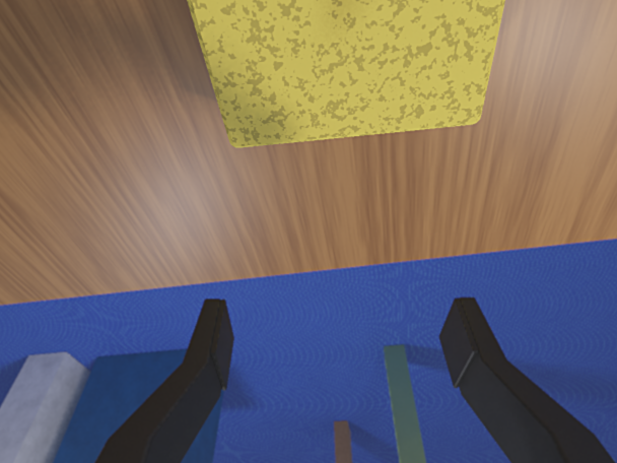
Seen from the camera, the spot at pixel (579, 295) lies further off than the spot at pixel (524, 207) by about 1.26 m.
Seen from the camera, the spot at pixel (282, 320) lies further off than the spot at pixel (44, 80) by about 1.44 m.
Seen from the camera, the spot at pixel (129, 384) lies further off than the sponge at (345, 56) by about 1.57 m.
